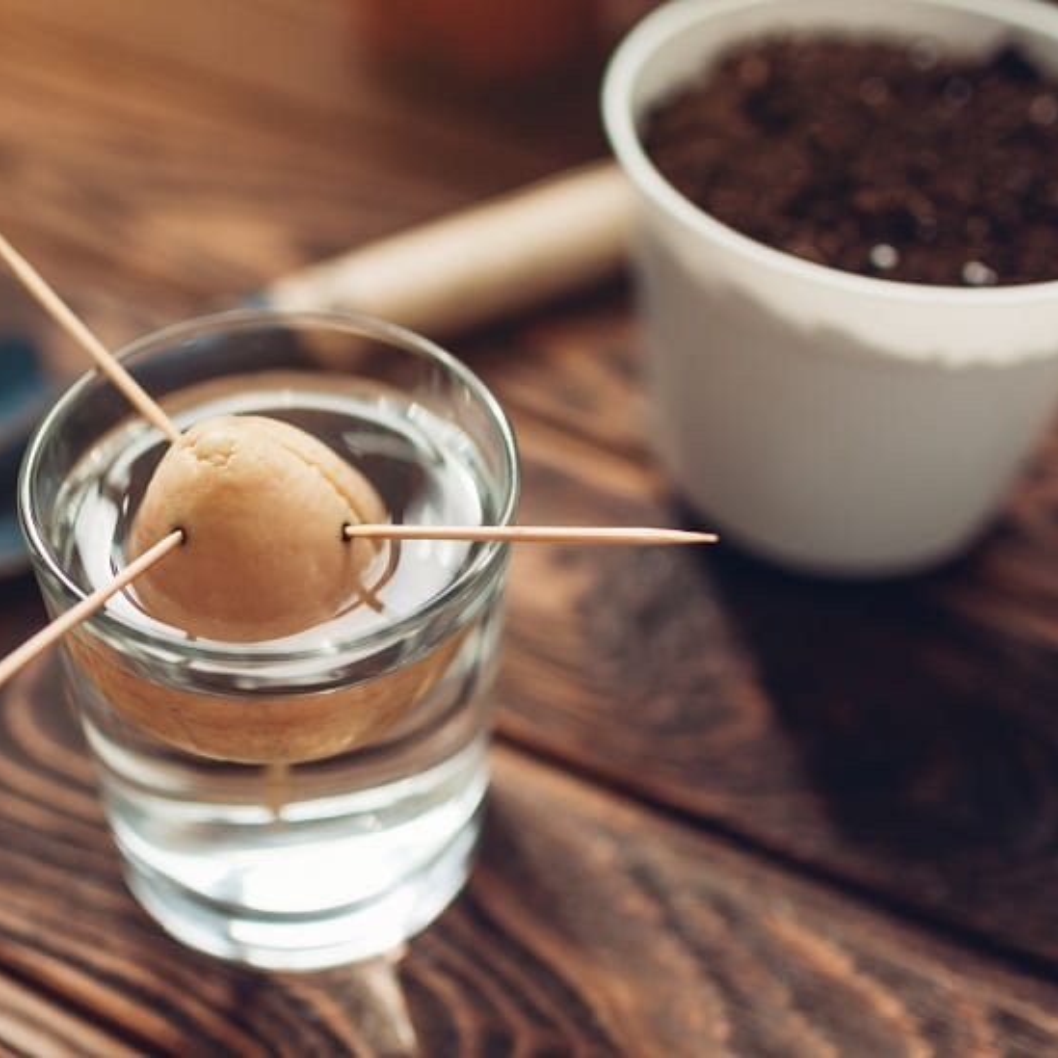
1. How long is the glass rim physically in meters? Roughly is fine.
I'd put the glass rim at 0.08 m.
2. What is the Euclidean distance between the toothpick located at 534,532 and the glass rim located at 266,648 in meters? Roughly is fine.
The distance is about 0.05 m.
